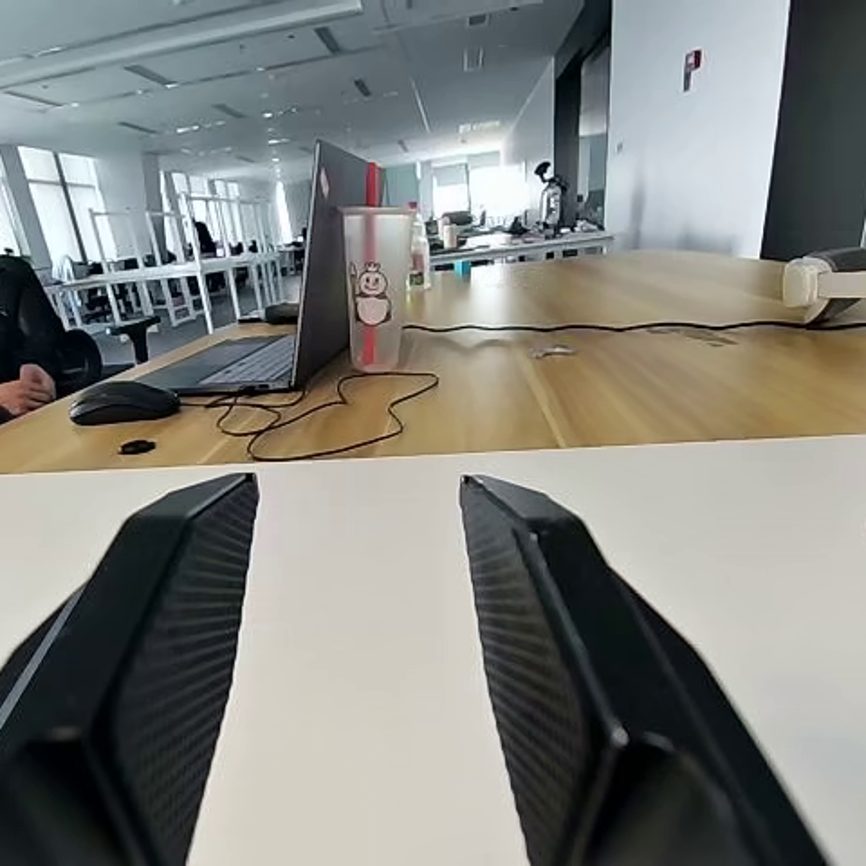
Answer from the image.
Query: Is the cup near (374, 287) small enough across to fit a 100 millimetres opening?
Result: yes
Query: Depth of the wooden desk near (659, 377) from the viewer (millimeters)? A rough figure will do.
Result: roughly 480 millimetres
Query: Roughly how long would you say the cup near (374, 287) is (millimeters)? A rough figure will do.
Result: roughly 164 millimetres
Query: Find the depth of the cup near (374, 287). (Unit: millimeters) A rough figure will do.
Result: roughly 568 millimetres
